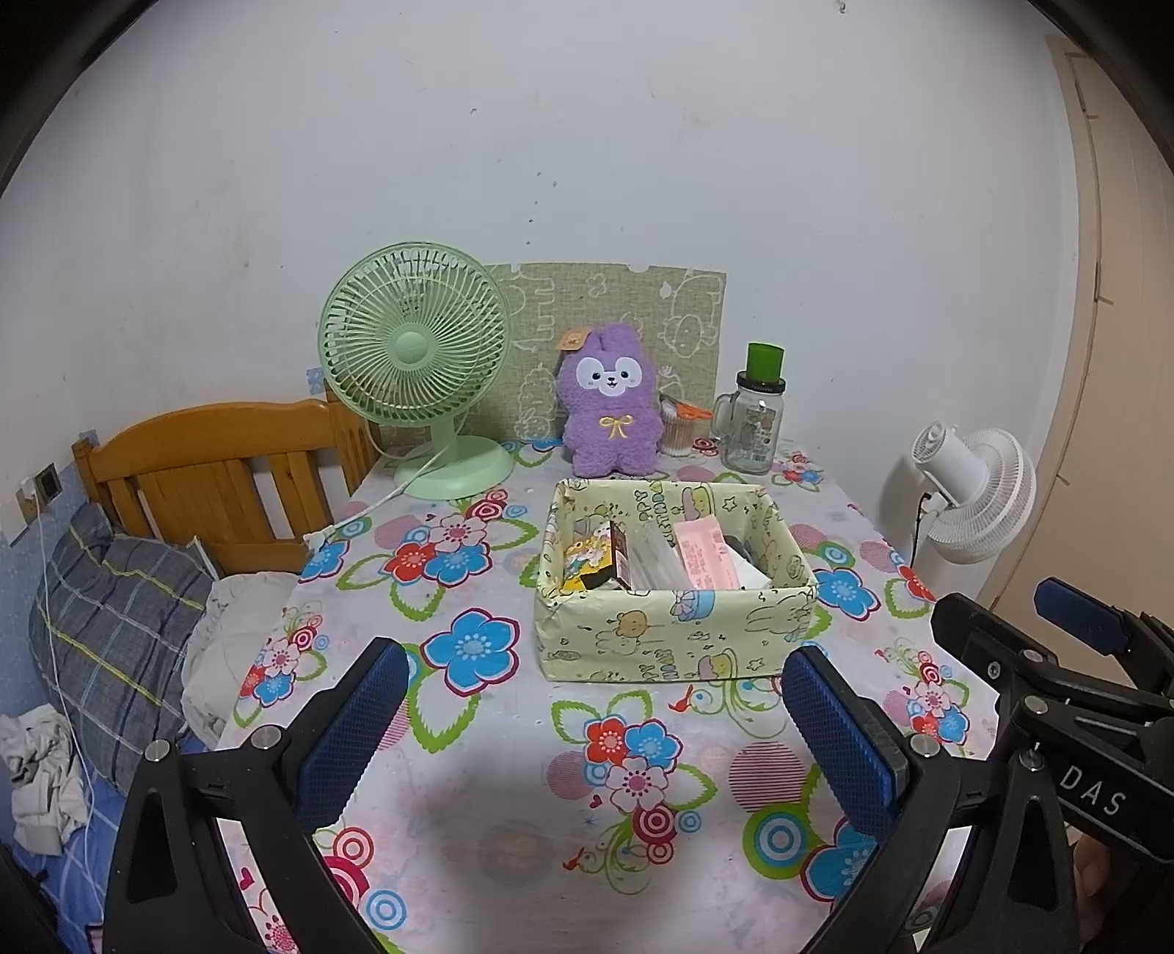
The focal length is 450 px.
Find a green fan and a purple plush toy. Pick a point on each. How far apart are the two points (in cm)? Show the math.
Green fan: at (415, 368), depth ≈ 43.1 cm
Purple plush toy: at (606, 401), depth ≈ 59.0 cm
Gap across the image ≈ 20.4 cm
Depth gap = 59.0 - 43.1 = 15.9 cm
Distance = √(gap across the image² + depth gap²) = √(20.4² + 15.9²) = 25.9 cm
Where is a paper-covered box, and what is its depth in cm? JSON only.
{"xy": [661, 632], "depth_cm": 28.8}
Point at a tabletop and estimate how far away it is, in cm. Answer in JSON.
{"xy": [514, 734], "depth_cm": 29.3}
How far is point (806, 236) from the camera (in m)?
0.573
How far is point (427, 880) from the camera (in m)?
0.192
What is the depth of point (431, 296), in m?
0.404
